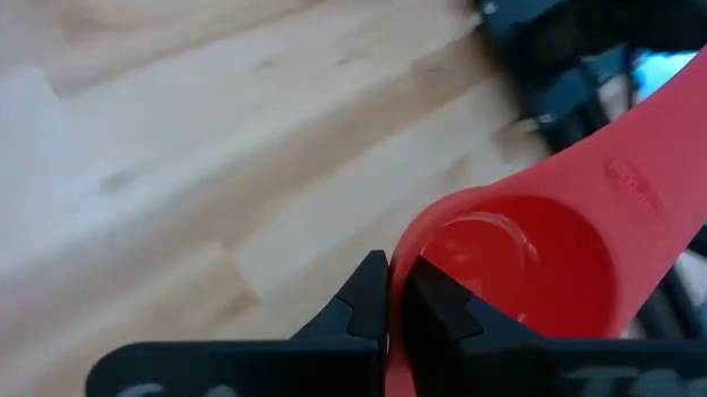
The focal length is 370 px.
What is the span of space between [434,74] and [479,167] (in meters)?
0.088

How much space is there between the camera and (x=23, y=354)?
17.9cm

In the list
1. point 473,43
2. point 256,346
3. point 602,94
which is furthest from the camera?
point 602,94

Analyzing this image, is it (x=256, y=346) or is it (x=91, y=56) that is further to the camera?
(x=91, y=56)

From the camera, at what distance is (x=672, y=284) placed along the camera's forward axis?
0.378m

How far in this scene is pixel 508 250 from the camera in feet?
0.363

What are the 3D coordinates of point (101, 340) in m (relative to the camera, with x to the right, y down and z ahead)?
(-0.132, 0.074, 0.192)

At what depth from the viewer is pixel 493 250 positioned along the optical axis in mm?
110

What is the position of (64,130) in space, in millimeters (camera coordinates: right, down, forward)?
(-156, -37, 199)

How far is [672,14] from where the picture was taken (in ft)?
0.794

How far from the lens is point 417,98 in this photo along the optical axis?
0.303 m

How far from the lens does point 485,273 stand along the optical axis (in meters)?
0.111

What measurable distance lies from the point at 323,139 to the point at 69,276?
16.7 cm

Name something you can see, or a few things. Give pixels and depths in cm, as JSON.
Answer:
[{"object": "handle", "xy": [651, 154], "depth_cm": 9.2}]

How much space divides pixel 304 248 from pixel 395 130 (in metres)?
0.117

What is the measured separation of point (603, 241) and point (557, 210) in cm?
1.4

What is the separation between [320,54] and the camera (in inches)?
10.70

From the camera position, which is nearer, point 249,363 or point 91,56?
point 249,363
